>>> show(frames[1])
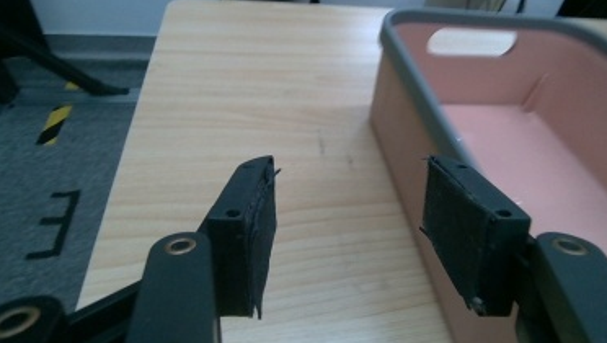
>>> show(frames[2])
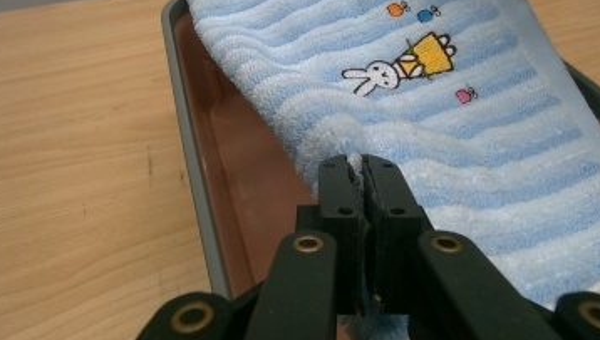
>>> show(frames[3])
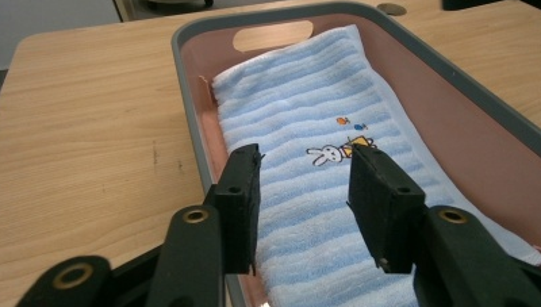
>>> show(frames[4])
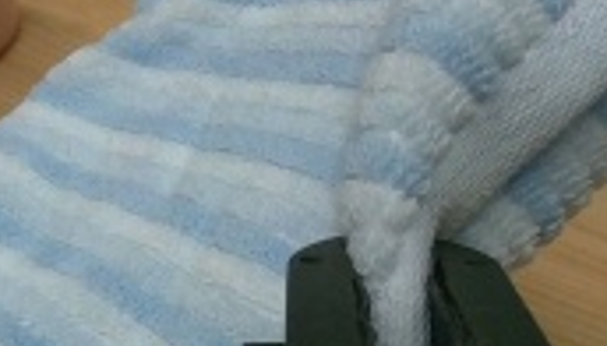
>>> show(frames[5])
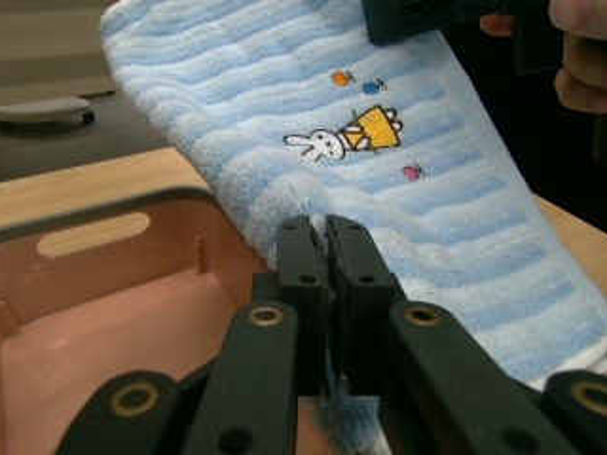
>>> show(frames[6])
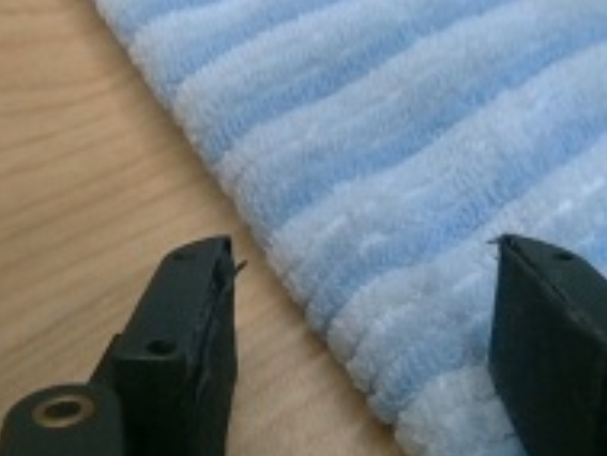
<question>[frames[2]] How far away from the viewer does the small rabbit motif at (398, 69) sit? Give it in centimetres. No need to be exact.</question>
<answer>18 centimeters</answer>
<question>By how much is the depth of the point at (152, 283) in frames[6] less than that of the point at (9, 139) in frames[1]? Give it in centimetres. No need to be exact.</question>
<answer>91 centimeters</answer>
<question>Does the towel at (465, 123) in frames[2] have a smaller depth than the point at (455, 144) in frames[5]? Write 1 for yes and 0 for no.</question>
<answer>1</answer>
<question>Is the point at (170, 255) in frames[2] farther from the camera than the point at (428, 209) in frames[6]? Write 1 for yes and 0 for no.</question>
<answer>1</answer>
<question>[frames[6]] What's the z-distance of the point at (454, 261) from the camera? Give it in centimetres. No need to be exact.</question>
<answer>11 centimeters</answer>
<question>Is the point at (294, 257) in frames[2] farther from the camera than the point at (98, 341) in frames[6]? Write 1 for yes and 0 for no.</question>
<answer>0</answer>
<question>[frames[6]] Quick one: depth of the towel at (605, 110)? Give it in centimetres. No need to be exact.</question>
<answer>14 centimeters</answer>
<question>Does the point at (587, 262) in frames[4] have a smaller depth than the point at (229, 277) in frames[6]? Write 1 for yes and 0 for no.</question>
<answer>0</answer>
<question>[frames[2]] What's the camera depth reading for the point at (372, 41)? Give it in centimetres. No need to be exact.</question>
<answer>19 centimeters</answer>
